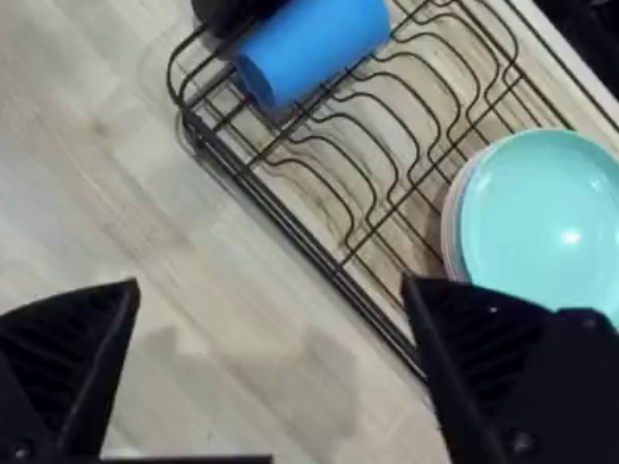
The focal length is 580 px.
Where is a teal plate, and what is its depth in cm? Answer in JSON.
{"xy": [558, 239], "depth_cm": 47.6}
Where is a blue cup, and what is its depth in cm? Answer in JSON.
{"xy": [328, 27], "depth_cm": 41.4}
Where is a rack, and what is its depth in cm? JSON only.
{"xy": [342, 163], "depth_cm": 49.0}
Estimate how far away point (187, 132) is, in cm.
46.7
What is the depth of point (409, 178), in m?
0.499
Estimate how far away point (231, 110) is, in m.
0.474
